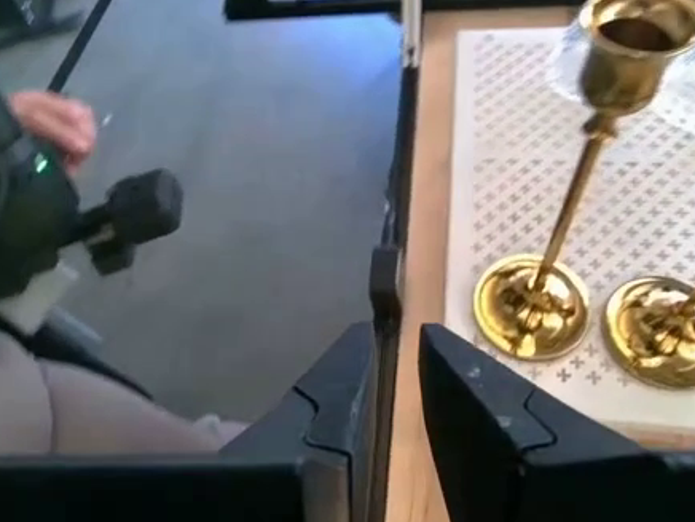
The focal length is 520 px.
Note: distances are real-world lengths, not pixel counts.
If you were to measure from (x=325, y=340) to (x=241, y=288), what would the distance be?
0.984 ft

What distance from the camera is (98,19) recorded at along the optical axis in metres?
2.26

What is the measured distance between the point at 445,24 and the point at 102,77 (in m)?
1.81

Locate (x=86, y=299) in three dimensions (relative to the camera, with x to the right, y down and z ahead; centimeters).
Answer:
(-77.4, 11.4, 154.1)

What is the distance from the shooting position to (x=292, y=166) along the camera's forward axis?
1.67 metres

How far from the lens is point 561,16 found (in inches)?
25.40

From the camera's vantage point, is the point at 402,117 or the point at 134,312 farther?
the point at 134,312

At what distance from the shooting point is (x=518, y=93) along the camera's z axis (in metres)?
0.40

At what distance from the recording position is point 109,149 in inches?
72.54

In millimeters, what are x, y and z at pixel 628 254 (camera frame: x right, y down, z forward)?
(176, -4, 318)

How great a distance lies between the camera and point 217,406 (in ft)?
4.33

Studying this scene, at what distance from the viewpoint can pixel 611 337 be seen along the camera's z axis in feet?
0.94

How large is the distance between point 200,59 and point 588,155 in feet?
6.80

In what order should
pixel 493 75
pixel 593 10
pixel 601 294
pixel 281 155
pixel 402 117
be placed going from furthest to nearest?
pixel 281 155 → pixel 402 117 → pixel 493 75 → pixel 601 294 → pixel 593 10

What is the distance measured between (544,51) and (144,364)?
1.30m

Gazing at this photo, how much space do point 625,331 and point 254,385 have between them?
1150mm

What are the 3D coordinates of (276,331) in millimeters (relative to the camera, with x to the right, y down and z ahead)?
(-190, 188, 1395)

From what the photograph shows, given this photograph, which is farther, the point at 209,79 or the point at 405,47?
the point at 209,79

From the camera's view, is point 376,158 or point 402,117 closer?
point 402,117

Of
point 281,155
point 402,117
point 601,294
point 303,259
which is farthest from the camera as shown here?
point 281,155

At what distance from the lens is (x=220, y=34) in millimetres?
2067

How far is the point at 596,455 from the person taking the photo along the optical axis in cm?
5.7

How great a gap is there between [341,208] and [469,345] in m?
1.47
